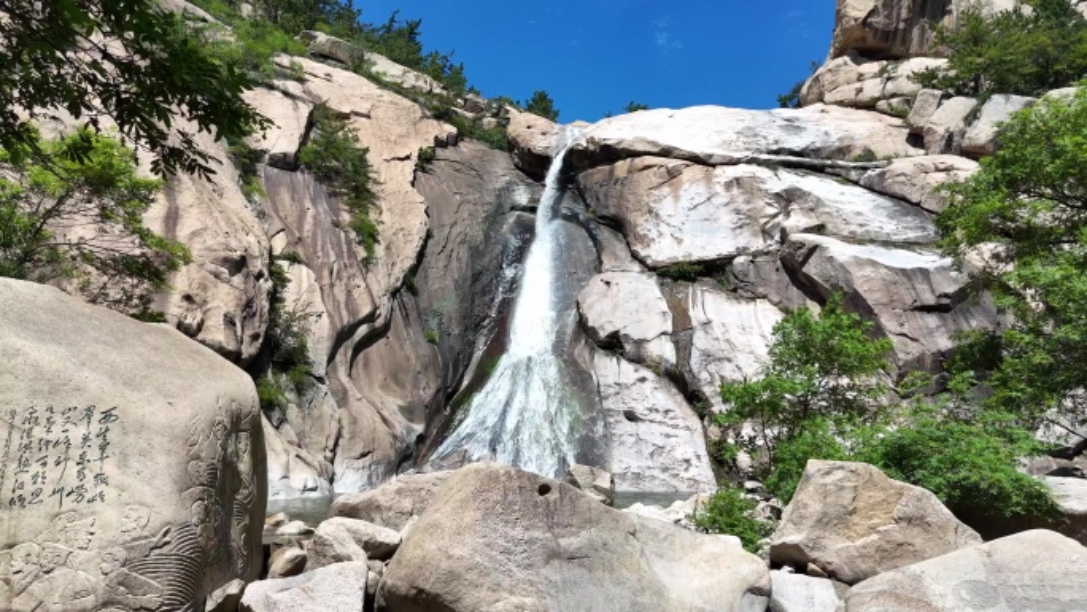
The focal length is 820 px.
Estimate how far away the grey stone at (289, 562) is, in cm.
667.8
